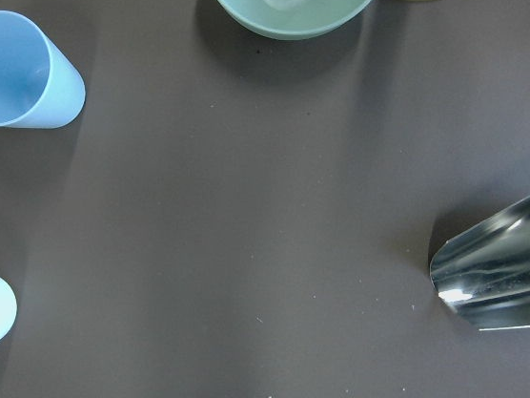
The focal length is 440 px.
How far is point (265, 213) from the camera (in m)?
0.363
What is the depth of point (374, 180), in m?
0.358
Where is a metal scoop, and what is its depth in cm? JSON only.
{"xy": [487, 273], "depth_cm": 33.4}
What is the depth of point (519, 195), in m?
0.350
